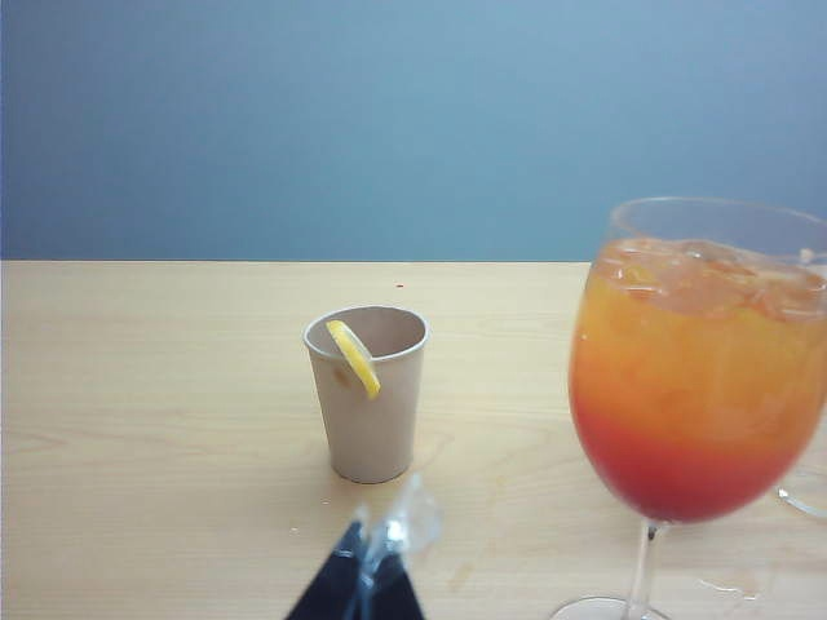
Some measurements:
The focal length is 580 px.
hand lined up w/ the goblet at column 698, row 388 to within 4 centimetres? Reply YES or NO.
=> NO
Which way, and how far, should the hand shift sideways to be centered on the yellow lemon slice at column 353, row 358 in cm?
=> Best guess: 2.9 centimetres left.
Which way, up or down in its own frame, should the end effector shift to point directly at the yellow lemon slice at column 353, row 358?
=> Move the gripper down.
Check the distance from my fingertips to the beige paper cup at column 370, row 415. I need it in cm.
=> 24.5 centimetres from the fingertips.
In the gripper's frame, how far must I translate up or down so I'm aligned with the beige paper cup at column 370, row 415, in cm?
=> It's 13.7 centimetres down.
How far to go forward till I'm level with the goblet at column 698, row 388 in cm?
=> It's 6.6 centimetres.
